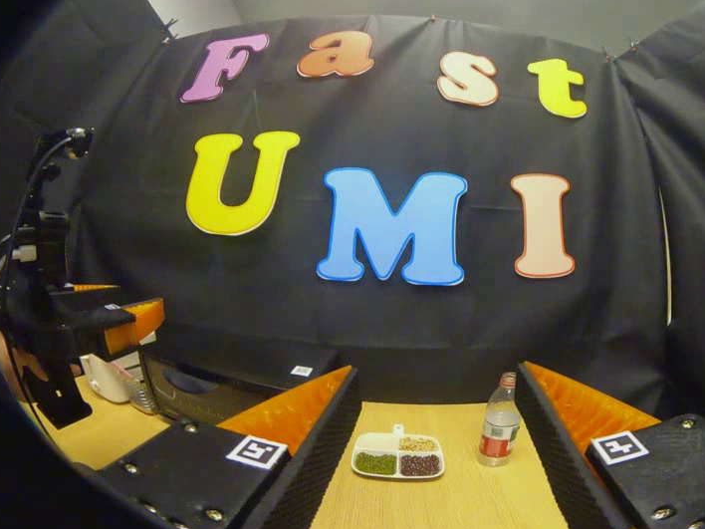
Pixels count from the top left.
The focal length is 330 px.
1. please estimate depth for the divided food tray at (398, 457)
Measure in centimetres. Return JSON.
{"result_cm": 45.9}
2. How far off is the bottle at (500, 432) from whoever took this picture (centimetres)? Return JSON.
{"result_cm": 40.4}
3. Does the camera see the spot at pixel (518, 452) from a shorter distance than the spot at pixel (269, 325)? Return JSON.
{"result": true}
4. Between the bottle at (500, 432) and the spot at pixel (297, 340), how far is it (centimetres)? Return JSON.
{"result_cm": 50.9}
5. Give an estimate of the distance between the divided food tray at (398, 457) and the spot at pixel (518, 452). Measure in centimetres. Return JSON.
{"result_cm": 22.2}
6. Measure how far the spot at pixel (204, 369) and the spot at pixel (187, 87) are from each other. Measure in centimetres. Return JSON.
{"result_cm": 104.3}
